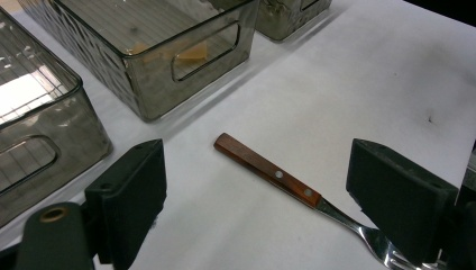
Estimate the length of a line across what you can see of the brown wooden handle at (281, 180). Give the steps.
Actual span ≈ 9.6 cm
Edges: (217, 138), (317, 203)
Apparent span = √((317 − 217)² + (203 − 138)²) = 119 px
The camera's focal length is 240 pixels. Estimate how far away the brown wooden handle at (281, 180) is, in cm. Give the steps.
Distance = focal length × actual span / apparent span = 240 × 9.6 / 119 = 19.4 cm
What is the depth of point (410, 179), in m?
0.069
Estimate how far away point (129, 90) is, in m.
0.197
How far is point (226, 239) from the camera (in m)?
0.175
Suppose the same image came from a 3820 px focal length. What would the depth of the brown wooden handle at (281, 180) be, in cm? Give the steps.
Distance = focal length × actual span / apparent span = 3820 × 9.6 / 119 = 308.2 cm
